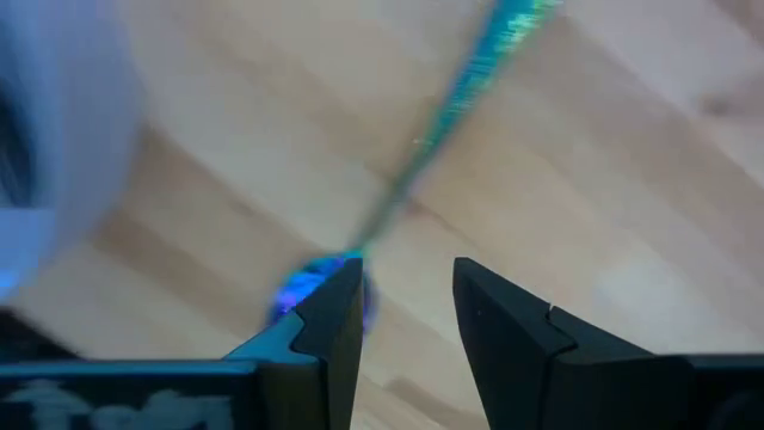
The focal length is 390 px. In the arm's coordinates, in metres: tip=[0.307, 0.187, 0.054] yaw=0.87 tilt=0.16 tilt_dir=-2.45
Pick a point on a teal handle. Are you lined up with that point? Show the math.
Teal handle: pixel (478, 65)
Spot straight below the gripper: (427, 209)
Error right in the image: about 0.017 m
Error up in the image: about 0.057 m
Image right, in the arm's axes = (cos(yaw), sin(yaw)) = (cos(0.87), sin(0.87)) = (0.645, 0.764)
Image up, in the arm's axes = (-sin(yaw), cos(yaw)) = (-0.764, 0.645)
Move = error right * image right + error up * image up = 0.017 * (0.645, 0.764) + 0.057 * (-0.764, 0.645) = (-0.033, 0.050) m
Goal = tip + move = (0.307, 0.187) + (-0.033, 0.050) = (0.274, 0.237) m
Distance to move = sqrt((-0.033)^2 + 0.050^2) = 0.060 m
Lined up (within 0.02 m)? 0.060 >= 0.02, so no
